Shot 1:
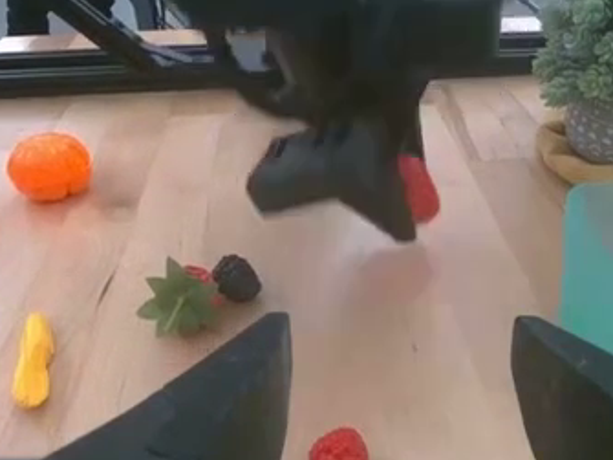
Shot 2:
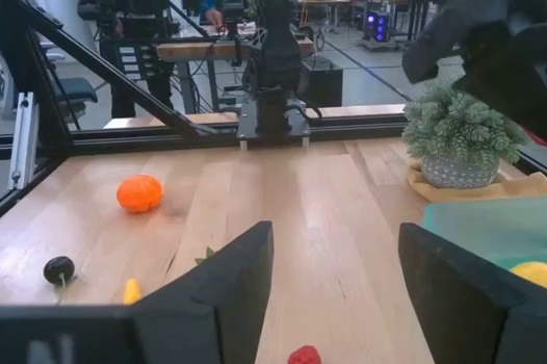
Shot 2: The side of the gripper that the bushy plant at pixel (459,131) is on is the right.
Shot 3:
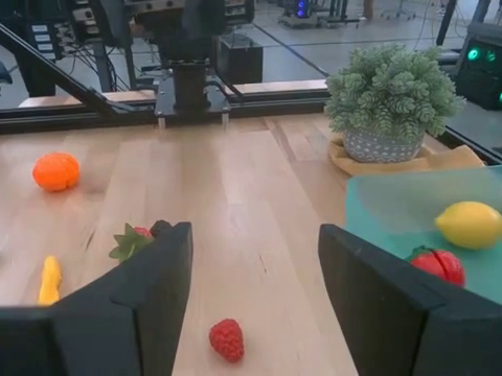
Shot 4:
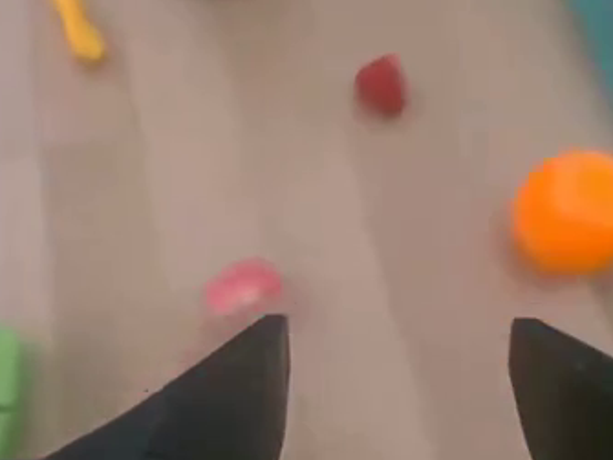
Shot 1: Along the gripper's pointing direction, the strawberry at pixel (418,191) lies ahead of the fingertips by 0.223 m.
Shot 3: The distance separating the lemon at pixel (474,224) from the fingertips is 0.277 m.
